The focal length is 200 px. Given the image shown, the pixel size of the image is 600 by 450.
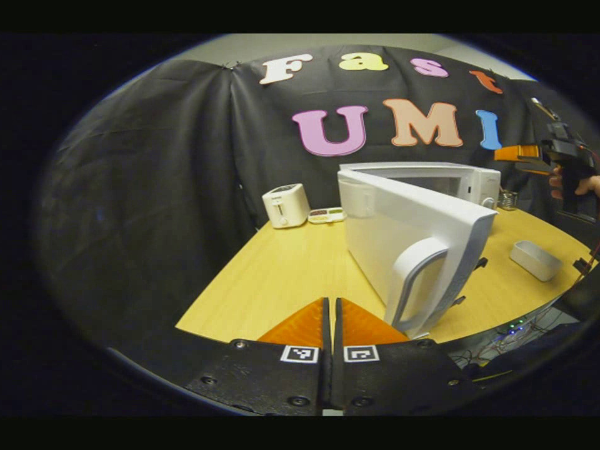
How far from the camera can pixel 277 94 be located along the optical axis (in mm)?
703

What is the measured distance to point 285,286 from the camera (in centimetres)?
41.2

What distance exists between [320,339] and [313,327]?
0.013 metres

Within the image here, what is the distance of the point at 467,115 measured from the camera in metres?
0.538

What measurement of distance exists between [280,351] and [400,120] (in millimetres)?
917

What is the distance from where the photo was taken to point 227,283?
45.9cm

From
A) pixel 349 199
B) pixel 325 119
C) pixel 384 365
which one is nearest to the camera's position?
pixel 384 365

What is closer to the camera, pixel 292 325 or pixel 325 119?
pixel 292 325

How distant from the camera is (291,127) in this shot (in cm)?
76.9

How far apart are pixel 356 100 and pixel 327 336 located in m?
0.899

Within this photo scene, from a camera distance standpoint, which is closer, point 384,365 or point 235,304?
point 384,365

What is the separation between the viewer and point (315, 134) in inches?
30.17

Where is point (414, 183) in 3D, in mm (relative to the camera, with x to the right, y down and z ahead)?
(267, -115, 407)

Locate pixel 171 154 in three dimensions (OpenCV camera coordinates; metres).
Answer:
(-0.466, -0.279, 0.558)

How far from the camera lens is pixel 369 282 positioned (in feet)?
1.198

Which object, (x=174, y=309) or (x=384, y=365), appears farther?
(x=174, y=309)

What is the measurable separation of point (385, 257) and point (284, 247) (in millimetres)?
391

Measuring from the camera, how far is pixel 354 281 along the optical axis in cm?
38.0

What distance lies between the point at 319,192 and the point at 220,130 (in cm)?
56.0

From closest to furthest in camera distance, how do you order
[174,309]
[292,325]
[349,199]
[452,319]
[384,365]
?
[384,365]
[292,325]
[452,319]
[349,199]
[174,309]

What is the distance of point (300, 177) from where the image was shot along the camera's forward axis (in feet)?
2.848

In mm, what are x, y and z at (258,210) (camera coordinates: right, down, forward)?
(-208, -79, 978)

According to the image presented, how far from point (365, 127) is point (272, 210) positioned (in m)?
0.544
